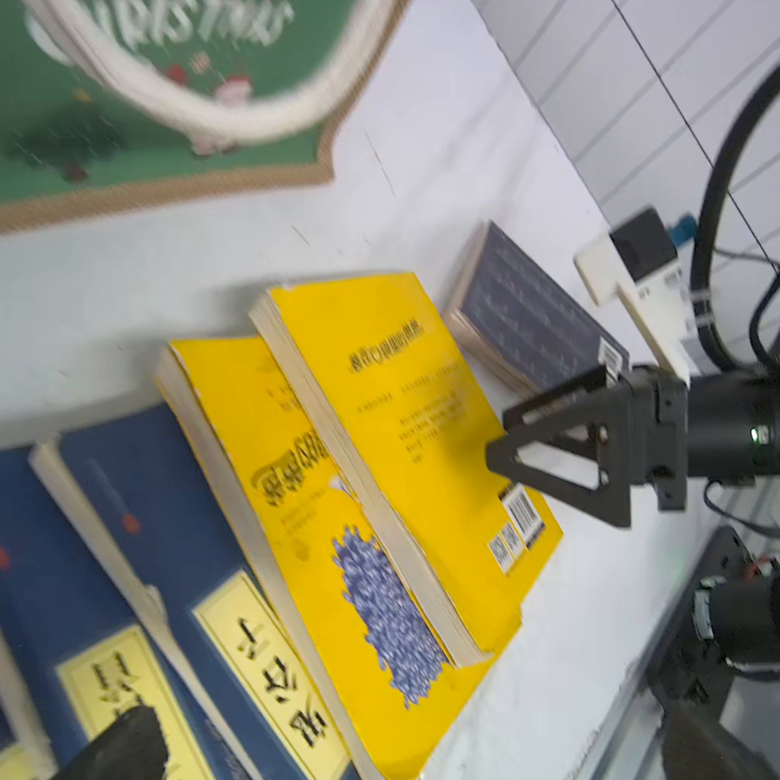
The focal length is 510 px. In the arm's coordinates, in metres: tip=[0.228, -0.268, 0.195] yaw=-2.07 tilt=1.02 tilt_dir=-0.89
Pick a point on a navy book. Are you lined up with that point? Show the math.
Navy book: pixel (53, 624)
Where the gripper would land if it went straight down: (222, 712)
Error right in the picture ≈ -0.062 m
Error up in the picture ≈ 0.026 m
Picture right, in the arm's axes = (cos(yaw), sin(yaw)) = (cos(-2.07), sin(-2.07)) = (-0.479, -0.878)
Picture up, in the arm's axes = (-sin(yaw), cos(yaw)) = (0.878, -0.479)
Move = error right × picture right + error up × picture up = -0.062 × (-0.479, -0.878) + 0.026 × (0.878, -0.479) = (0.053, 0.042) m
Target = tip + move = (0.228, -0.268) + (0.053, 0.042) = (0.281, -0.226) m
Distance to move = √(0.053² + 0.042²) = 0.068 m
Lined up (within 0.02 m)? 0.068 ≥ 0.02, so no
